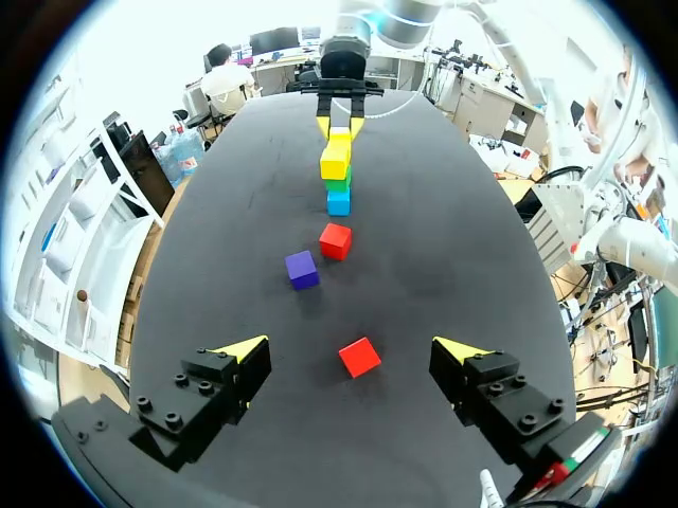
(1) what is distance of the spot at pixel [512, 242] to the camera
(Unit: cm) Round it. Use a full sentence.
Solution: From the lens, the spot at pixel [512, 242] is about 30cm away.
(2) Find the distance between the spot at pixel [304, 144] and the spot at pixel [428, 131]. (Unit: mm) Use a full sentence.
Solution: distance from the spot at pixel [304, 144] to the spot at pixel [428, 131] is roughly 317mm
